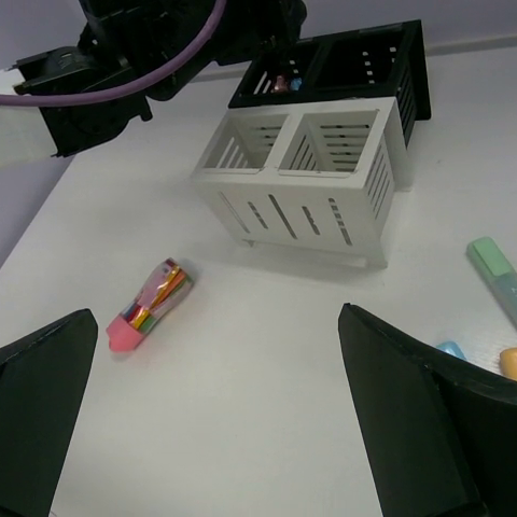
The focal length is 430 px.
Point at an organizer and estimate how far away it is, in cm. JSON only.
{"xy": [297, 175], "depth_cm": 37.9}
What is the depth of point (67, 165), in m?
0.88
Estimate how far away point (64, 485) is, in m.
0.48
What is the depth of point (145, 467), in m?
0.45
